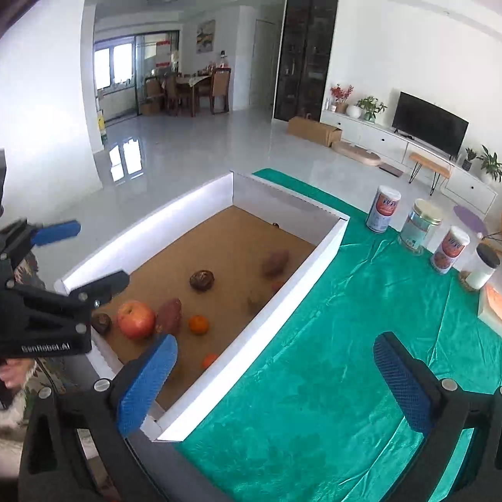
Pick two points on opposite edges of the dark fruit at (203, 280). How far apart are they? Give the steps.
Physical size ≈ 4.6 cm
Endpoints: (189, 280), (214, 280)
Size in the image = 214 − 189 = 25 px
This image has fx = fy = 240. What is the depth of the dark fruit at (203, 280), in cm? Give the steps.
Depth = focal length × physical size / size in the image = 240 × 4.6 / 25 = 44.2 cm
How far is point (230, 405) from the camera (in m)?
0.295
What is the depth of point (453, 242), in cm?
45.2
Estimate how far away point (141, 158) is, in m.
2.169
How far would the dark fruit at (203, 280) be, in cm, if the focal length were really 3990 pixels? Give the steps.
Depth = focal length × physical size / size in the image = 3990 × 4.6 / 25 = 734.2 cm
